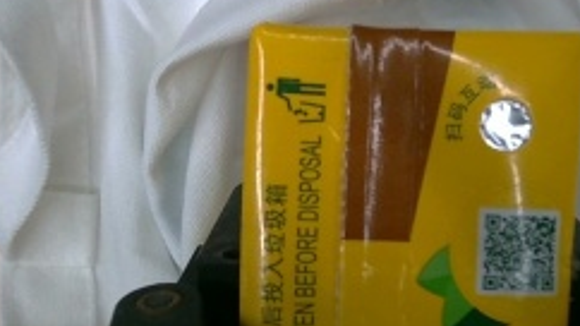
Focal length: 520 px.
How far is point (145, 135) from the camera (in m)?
0.140
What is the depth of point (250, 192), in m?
0.069
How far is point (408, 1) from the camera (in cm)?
17.1
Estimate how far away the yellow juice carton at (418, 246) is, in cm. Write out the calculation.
True span: about 4.3 cm
Edge pixels: (244, 240), (569, 252)
Apparent span = sqrt((569 - 244)^2 + (252 - 240)^2) = 325 px
Depth = focal length * true span / apparent span = 520 * 4.3 / 325 = 6.9 cm
